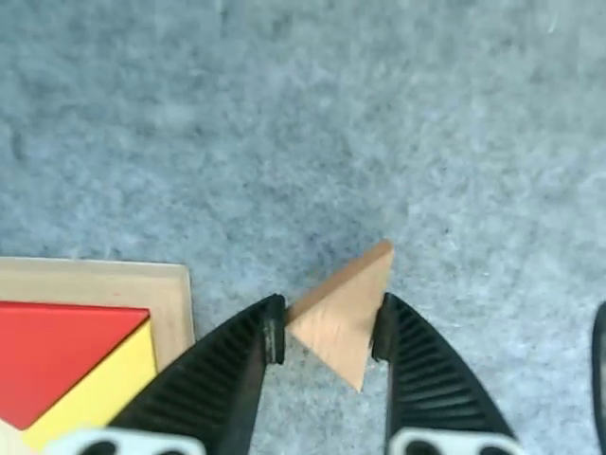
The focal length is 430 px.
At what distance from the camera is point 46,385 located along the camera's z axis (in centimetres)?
13.7

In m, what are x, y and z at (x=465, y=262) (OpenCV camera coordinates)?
(0.045, 0.010, 0.127)

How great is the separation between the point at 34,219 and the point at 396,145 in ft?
0.348

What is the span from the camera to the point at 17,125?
114mm

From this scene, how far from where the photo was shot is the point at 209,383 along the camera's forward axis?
9.0 centimetres

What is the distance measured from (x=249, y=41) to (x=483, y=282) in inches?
3.72

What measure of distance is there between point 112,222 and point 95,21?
0.053 metres

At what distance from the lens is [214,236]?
12.5cm

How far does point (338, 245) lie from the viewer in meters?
0.126

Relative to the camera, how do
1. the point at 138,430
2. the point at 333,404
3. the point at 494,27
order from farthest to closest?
the point at 333,404 → the point at 494,27 → the point at 138,430

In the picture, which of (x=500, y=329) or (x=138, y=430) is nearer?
(x=138, y=430)

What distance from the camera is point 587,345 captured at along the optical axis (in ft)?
0.450

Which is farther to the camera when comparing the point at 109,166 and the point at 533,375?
the point at 533,375

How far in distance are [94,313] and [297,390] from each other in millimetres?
70

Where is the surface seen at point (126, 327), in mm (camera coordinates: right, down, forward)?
(-56, 30, 128)

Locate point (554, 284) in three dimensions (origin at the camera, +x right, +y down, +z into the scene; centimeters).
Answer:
(7.2, 1.7, 12.9)

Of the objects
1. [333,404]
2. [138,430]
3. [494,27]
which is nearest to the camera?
[138,430]

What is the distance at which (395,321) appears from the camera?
0.110 metres

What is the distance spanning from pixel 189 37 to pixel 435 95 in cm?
6.2

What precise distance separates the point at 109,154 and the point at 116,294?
40mm

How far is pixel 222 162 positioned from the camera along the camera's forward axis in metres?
0.117

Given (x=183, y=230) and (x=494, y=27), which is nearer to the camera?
(x=494, y=27)

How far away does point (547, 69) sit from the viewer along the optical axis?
0.346 ft
